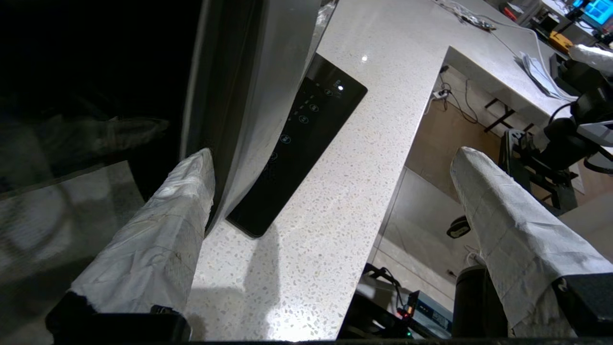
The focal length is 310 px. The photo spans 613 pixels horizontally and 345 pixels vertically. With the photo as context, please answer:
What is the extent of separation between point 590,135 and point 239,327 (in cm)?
66.1

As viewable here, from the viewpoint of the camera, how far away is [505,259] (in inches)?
3.59

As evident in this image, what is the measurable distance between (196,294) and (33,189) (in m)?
0.146

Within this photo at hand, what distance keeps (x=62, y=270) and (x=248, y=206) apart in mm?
140

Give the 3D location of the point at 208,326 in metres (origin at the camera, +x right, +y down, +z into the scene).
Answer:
(-0.071, 0.108, 0.225)

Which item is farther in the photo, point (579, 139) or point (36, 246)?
point (579, 139)

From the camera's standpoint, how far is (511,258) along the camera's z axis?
0.088 metres

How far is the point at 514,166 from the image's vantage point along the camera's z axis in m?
0.605

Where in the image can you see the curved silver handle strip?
[258,96]

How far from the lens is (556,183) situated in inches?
24.01

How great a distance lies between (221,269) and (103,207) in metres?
0.104

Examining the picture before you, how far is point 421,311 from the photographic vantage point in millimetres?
954

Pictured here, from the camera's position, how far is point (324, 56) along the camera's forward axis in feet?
1.590

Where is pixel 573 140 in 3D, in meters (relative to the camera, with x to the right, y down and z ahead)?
(0.490, -0.068, 0.566)

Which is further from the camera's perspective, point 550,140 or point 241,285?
point 550,140

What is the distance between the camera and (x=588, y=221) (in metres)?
0.375

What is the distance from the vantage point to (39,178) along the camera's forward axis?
0.238 meters

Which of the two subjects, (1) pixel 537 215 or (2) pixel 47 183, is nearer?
(1) pixel 537 215
